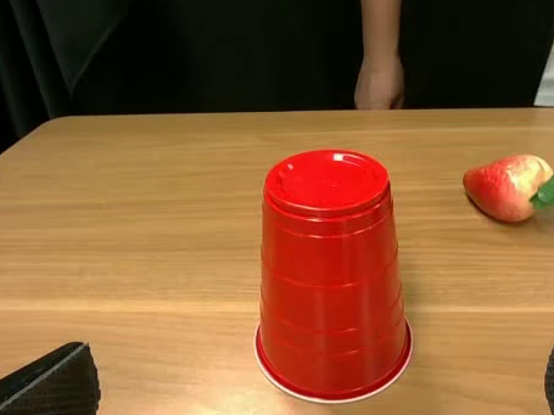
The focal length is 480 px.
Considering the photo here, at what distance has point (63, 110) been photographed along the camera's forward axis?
0.70 meters

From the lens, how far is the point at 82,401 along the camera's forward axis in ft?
0.26

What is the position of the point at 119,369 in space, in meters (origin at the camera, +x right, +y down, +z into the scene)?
(-0.092, 0.096, 0.289)

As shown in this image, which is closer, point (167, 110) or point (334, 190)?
point (334, 190)

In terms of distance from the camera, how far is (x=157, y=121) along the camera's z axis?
0.62 meters

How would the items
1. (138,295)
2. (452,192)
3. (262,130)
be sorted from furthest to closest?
(262,130)
(452,192)
(138,295)

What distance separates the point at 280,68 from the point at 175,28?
0.15 m

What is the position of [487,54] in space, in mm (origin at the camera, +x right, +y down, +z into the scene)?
(272, -199, 593)

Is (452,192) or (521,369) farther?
(452,192)

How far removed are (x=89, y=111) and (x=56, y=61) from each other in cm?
7.8

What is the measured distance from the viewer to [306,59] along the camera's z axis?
635mm

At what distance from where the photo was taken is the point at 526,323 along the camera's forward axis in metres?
0.28

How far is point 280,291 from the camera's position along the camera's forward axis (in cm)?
23.6

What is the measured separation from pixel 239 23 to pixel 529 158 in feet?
1.36

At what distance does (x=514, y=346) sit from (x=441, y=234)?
11.6 cm

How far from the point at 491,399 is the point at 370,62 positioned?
1.613 ft

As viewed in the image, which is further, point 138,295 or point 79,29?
point 79,29

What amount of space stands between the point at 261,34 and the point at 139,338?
1.479 ft

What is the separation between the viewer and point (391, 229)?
0.23 metres

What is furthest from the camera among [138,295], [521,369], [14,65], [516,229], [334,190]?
[14,65]

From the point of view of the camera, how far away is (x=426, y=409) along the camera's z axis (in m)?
0.24

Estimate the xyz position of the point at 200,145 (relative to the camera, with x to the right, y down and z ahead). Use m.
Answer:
(-0.086, -0.070, 0.549)

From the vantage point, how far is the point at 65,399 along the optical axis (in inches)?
2.93
